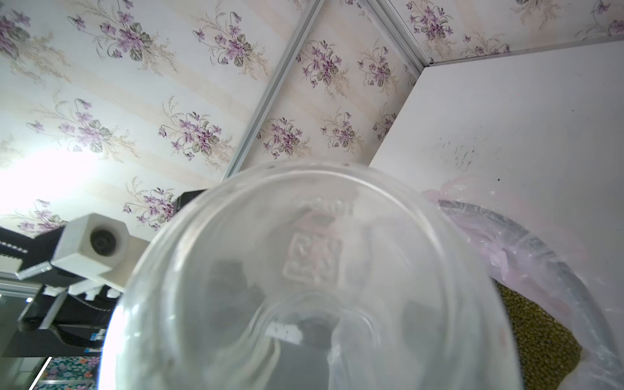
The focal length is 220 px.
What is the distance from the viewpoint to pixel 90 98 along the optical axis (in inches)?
18.64

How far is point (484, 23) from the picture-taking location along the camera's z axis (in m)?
0.516

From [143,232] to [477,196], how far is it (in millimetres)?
751

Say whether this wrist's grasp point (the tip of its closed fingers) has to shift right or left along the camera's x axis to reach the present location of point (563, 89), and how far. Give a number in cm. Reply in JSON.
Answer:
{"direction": "right", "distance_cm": 46.5}

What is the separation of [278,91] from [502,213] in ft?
1.777

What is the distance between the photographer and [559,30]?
1.439 ft

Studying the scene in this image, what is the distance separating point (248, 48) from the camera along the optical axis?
1.819ft

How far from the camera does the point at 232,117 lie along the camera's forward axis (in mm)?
593

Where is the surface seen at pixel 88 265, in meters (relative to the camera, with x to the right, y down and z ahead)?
(-0.149, 0.044, 0.144)

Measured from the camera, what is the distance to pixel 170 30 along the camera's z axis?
48.6 cm

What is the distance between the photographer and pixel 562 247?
0.493 ft

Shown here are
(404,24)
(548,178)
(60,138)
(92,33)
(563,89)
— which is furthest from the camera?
(404,24)

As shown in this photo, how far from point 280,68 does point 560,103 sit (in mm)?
582

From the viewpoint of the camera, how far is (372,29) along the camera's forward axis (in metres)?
0.660

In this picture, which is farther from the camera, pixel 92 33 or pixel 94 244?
pixel 92 33

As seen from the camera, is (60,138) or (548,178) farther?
(60,138)

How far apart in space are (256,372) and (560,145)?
555 millimetres

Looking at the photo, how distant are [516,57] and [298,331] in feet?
2.323

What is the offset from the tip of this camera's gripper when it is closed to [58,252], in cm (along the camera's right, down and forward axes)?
(-16.5, -1.6, 4.5)

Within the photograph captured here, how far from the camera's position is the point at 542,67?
17.63 inches

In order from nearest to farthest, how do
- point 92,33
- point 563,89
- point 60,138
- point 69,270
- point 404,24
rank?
point 69,270 → point 563,89 → point 92,33 → point 60,138 → point 404,24

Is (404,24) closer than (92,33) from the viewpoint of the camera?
No

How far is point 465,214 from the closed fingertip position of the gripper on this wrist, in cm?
18.6

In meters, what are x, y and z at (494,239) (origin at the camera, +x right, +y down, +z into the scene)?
(0.170, 0.040, 0.206)

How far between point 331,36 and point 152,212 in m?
0.679

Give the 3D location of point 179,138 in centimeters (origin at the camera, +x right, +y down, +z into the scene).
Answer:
(-34.8, -13.4, 56.4)
